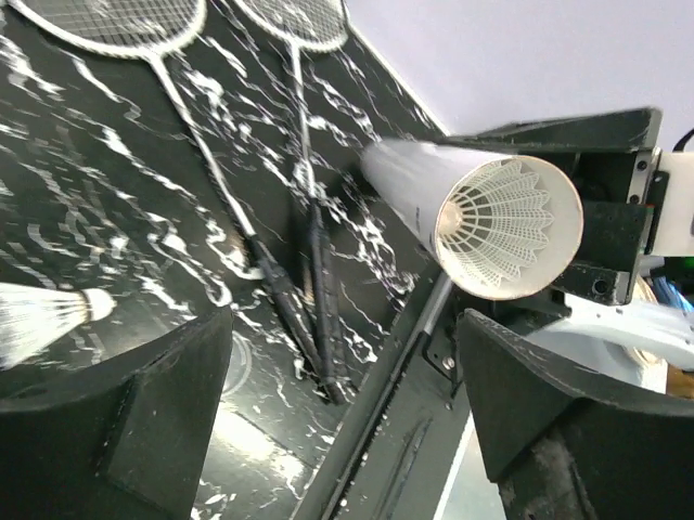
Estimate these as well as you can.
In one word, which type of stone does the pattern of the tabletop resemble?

Marble

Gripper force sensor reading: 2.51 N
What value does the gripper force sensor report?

2.51 N

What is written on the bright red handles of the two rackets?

The handles are black, not red.

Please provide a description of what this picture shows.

Two badminton rackets and a shuttlecock lie on a black surface with white veins, beside a white tube with another shuttlecock inside it that is attached to a black mechanical fixture, with dark gripper fingers in the foreground.

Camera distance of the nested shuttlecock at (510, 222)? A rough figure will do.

8 inches

